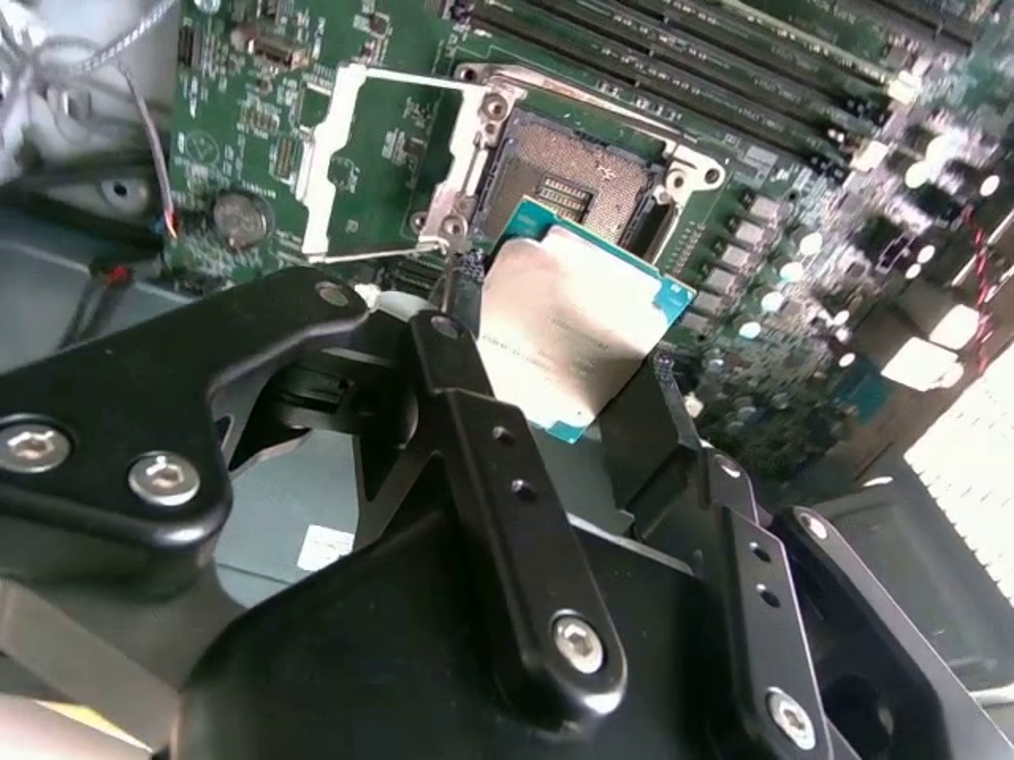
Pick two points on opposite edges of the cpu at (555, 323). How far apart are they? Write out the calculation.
Actual span ~ 4.4 cm
Endpoints: (481, 281), (634, 368)
Apparent span = sqrt((634 - 481)**2 + (368 - 281)**2) = 176 px
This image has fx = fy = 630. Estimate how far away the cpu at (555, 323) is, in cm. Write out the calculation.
Distance = focal length * actual span / apparent span = 630 * 4.4 / 176 = 15.8 cm
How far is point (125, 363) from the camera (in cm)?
7.2
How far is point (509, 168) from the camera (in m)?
0.227
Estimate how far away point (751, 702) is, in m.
0.066
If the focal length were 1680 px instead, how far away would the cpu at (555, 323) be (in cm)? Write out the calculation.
Distance = focal length * actual span / apparent span = 1680 * 4.4 / 176 = 42.0 cm
